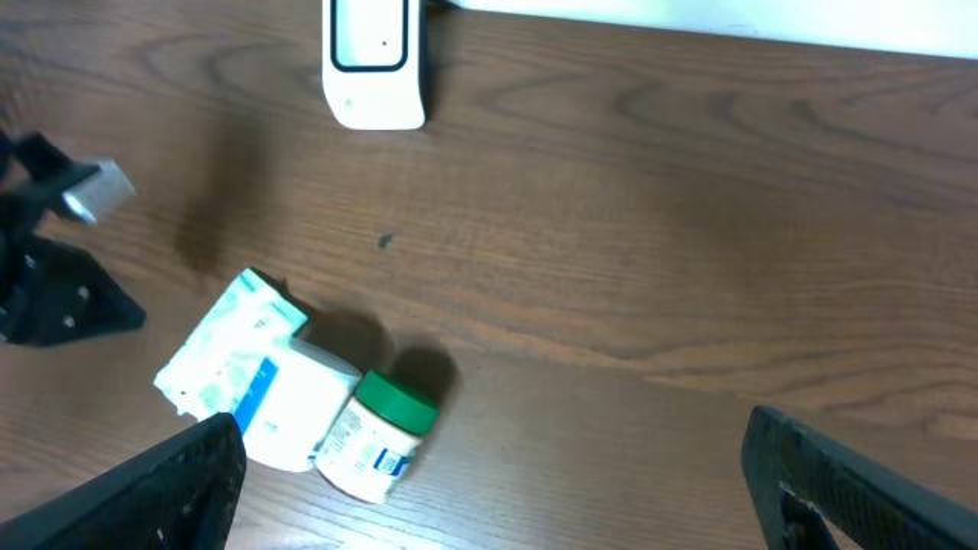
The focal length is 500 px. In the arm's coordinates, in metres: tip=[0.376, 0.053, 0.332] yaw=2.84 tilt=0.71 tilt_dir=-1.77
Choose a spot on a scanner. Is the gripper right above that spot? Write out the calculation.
Scanner: pixel (375, 63)
Spot straight below the gripper: (521, 425)
Gap right in the image ≈ -0.124 m
Gap up in the image ≈ 0.308 m
Image right, in the arm's axes = (cos(yaw), sin(yaw)) = (cos(2.84), sin(2.84)) = (-0.955, 0.297)
Image up, in the arm's axes = (-sin(yaw), cos(yaw)) = (-0.297, -0.955)
Move = gap right × image right + gap up × image up = -0.124 × (-0.955, 0.297) + 0.308 × (-0.297, -0.955) = (0.027, -0.331) m
Target = tip + move = (0.376, 0.053) + (0.027, -0.331) = (0.403, -0.278) m
Length of the move = √(0.027² + (-0.331)²) = 0.332 m
Lined up (within 0.02 m)? 0.332 ≥ 0.02, so no
